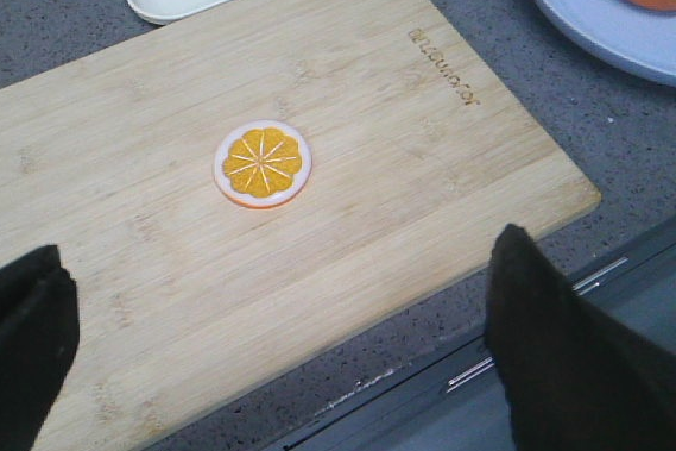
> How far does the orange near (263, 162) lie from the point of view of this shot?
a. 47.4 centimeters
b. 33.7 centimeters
b.
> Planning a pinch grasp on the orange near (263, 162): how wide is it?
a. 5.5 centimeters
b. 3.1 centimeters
a.
